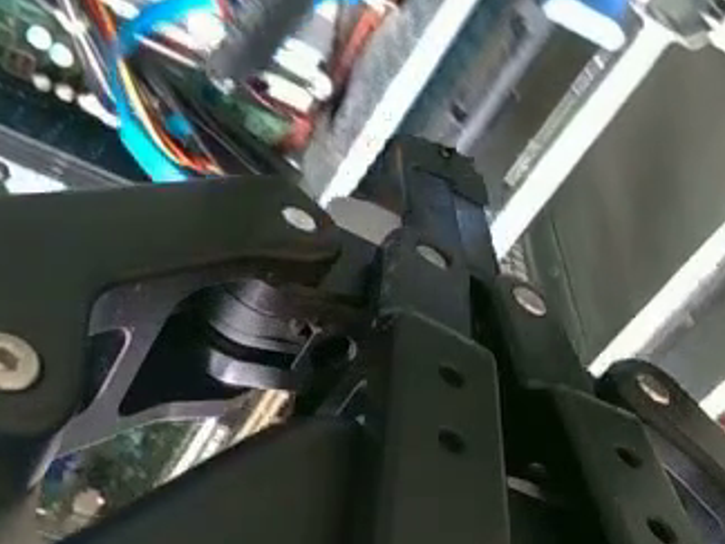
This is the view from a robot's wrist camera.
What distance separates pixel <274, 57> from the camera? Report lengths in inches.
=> 6.4 inches from the camera.
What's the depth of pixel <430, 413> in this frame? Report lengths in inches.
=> It's 3.3 inches away.
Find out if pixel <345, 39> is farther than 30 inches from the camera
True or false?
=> False.
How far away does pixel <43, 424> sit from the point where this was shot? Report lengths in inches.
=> That's 2.7 inches.
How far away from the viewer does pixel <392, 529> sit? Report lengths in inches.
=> Close to 2.7 inches.
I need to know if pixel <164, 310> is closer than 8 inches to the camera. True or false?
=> True.
